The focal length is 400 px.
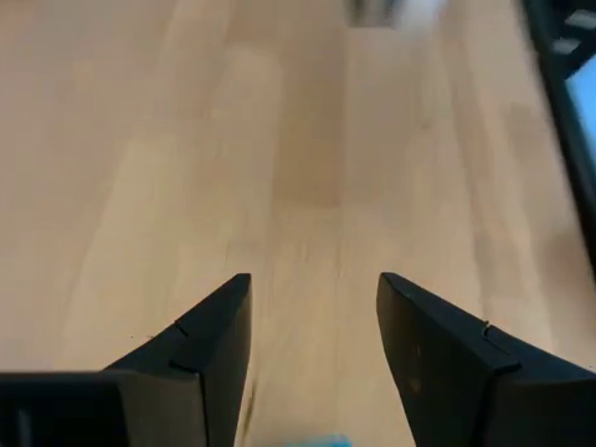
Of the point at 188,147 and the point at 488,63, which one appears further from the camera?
the point at 488,63

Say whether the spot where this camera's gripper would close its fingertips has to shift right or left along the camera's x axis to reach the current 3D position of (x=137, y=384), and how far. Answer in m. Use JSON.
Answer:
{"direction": "left", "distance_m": 0.019}

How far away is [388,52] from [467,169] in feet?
0.447

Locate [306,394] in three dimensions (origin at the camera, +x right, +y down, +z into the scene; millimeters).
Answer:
(4, 92, 216)

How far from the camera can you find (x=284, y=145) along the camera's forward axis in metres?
0.294

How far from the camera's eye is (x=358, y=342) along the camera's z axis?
0.238 meters

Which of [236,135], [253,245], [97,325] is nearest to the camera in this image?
[97,325]

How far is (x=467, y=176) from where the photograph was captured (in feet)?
1.071

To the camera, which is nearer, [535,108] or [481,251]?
[481,251]

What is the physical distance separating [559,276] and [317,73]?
0.797 feet

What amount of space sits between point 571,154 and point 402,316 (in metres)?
0.366

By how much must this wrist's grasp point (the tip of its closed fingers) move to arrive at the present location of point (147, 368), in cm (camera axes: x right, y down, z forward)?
(-2.6, 0.1, -5.2)

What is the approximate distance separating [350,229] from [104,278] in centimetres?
15.6

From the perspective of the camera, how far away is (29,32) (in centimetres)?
28.3

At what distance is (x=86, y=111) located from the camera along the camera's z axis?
263mm

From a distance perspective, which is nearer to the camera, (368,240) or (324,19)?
(368,240)

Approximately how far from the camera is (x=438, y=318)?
0.079 meters

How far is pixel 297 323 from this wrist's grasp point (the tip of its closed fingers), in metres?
0.129

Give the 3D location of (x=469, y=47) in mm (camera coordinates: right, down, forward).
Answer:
(175, -180, 420)

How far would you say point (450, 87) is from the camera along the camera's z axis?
1.241 feet

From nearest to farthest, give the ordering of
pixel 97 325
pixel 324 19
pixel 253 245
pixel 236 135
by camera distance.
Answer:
1. pixel 97 325
2. pixel 253 245
3. pixel 236 135
4. pixel 324 19

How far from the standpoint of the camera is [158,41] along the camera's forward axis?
311mm

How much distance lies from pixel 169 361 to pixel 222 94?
0.890 ft

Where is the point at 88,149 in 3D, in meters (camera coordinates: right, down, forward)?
(-0.135, -0.048, 0.251)

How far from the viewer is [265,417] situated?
8.05 inches

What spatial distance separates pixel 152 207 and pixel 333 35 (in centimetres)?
24.1

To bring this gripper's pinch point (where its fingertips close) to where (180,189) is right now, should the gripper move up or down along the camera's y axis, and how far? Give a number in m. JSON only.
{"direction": "up", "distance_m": 0.042}
